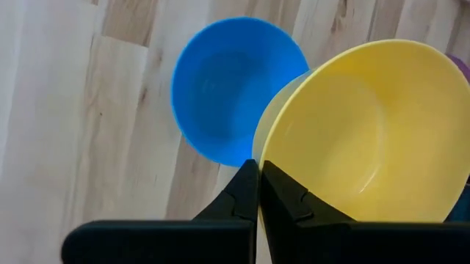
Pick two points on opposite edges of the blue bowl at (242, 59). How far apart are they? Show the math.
Physical size: about 11.4 cm
Edge pixels: (190, 144), (269, 23)
Size in pixels = sqrt((269 - 190)^2 + (144 - 23)^2) = 145 px
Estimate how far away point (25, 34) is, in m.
0.181
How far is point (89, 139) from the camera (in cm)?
20.5
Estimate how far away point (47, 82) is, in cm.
19.0
